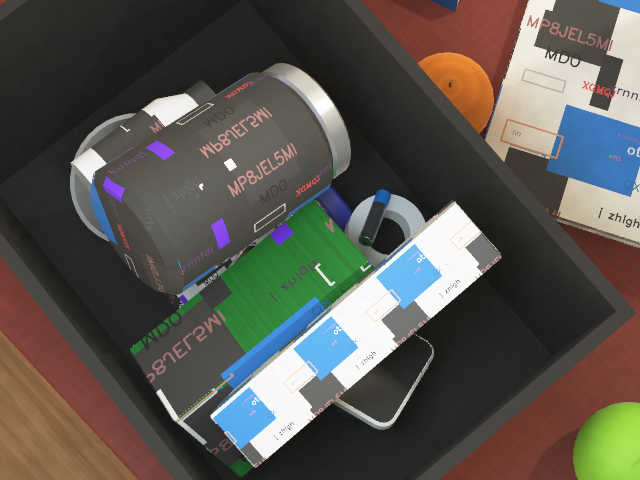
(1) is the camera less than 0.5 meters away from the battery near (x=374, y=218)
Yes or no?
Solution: No.
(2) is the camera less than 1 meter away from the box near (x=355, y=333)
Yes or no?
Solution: Yes.
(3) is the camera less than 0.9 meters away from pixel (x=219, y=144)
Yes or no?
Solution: Yes.
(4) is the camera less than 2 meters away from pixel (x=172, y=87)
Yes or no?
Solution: Yes.
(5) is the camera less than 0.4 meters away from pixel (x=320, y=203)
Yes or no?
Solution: No.
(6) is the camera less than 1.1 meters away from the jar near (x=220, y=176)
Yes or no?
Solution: Yes.
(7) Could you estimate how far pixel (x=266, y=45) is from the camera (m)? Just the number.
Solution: 0.967
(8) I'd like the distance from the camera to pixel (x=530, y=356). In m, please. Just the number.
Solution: 0.915
